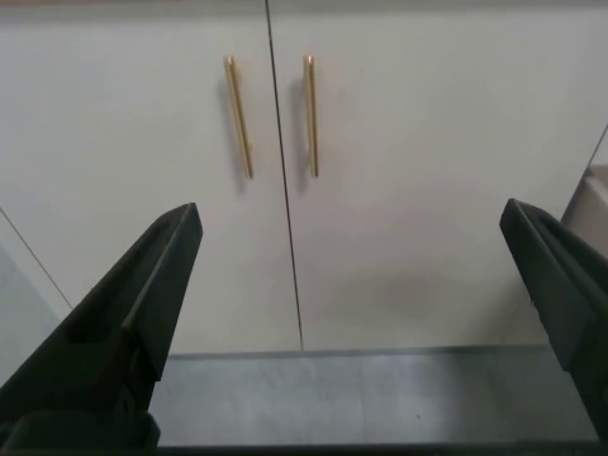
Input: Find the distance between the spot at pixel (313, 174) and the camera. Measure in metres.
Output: Approximately 0.503 metres.
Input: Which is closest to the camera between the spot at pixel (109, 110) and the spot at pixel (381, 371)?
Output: The closer one is the spot at pixel (109, 110).
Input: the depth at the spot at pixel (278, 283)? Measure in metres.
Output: Roughly 0.653 metres from the viewpoint.
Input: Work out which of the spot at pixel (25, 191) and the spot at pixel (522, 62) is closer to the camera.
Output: The spot at pixel (522, 62), I think.
